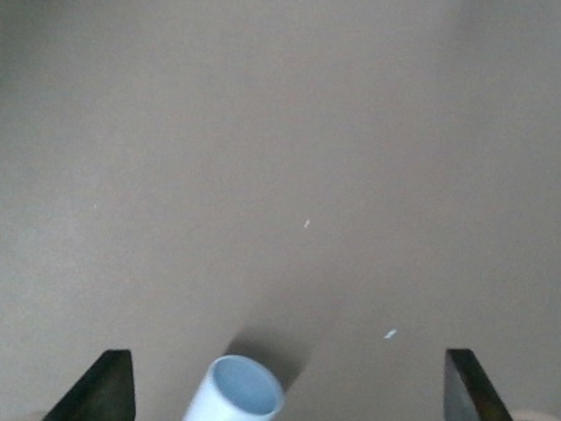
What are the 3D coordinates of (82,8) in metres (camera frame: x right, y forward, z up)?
(-0.180, 0.484, 0.184)

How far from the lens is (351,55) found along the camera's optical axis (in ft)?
1.62

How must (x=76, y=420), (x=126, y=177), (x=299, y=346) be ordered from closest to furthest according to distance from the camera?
(x=76, y=420) → (x=126, y=177) → (x=299, y=346)

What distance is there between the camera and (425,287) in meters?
0.55

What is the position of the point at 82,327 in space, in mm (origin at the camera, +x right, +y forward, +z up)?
(-201, 562, -119)

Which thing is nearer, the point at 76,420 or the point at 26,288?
the point at 76,420

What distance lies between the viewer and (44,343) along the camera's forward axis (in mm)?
566

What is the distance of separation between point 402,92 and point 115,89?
0.27m

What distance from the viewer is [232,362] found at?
0.55 m

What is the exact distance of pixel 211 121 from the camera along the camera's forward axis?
20.07 inches

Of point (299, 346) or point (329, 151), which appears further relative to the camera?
point (299, 346)

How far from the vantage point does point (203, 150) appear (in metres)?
0.52

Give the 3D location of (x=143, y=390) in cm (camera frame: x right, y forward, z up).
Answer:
(-14.4, 58.1, -18.9)

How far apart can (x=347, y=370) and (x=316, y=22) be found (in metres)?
0.36

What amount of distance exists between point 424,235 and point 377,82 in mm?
162

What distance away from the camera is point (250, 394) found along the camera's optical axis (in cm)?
54.3

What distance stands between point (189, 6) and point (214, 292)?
0.28 meters

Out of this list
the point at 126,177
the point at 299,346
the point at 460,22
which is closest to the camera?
the point at 460,22

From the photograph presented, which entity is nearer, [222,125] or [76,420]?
[76,420]

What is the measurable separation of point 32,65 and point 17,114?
4.9 cm

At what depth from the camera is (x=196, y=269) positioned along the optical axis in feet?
1.79

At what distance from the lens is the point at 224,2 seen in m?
0.48

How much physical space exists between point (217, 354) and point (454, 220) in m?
0.28
